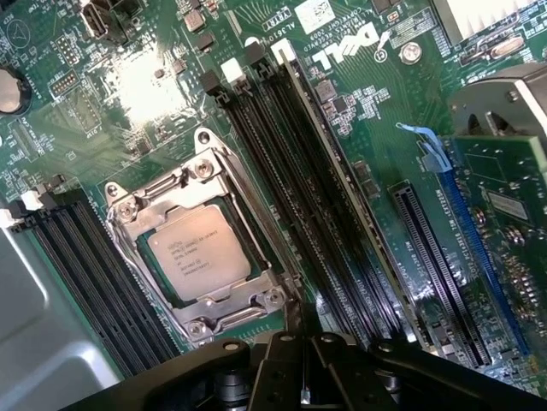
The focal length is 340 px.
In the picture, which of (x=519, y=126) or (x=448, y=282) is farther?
(x=448, y=282)

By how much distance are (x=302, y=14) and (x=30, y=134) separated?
0.486ft

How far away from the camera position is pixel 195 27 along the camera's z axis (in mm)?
144

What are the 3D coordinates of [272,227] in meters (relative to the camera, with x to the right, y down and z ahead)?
(0.000, 0.008, 0.159)

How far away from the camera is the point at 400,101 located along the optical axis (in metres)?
0.140

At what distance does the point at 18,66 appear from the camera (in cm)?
16.5

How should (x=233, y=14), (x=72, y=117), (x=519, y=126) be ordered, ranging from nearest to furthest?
1. (x=519, y=126)
2. (x=233, y=14)
3. (x=72, y=117)

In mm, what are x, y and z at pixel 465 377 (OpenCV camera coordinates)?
(48, 42, 83)

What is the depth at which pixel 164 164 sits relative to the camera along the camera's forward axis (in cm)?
16.3

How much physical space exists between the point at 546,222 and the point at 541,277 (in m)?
0.027

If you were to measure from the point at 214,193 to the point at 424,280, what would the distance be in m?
0.105

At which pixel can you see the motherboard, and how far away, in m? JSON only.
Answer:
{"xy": [375, 110], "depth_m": 0.142}

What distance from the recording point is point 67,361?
0.182m

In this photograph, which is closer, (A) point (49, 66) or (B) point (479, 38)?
(B) point (479, 38)

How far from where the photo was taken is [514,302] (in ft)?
0.433

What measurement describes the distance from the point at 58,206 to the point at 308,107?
127mm

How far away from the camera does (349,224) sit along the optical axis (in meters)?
0.152

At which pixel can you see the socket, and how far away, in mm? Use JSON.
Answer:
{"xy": [197, 247], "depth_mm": 161}

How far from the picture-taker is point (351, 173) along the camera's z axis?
149 millimetres
